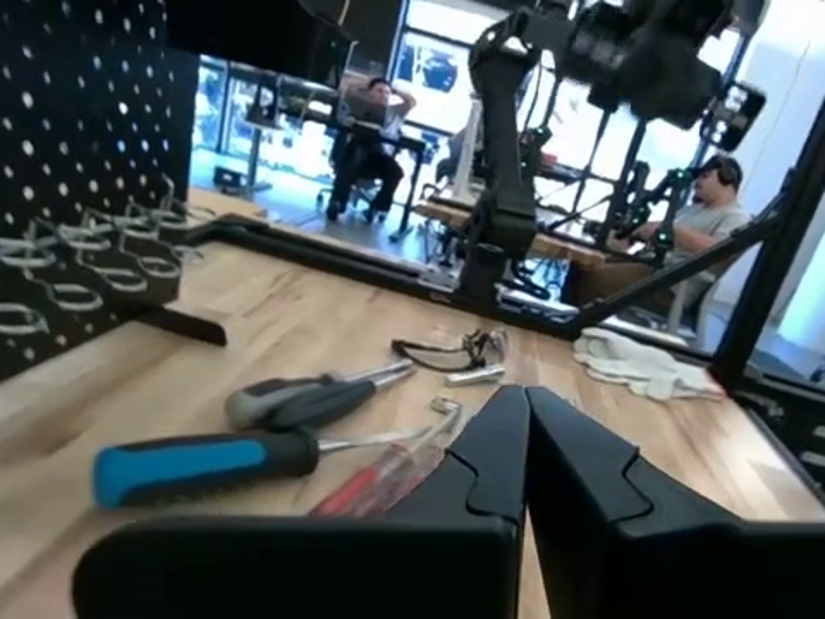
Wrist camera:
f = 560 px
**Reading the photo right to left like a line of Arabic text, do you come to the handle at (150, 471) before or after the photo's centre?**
After.

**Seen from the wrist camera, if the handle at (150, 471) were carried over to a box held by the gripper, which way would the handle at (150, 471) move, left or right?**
Right.

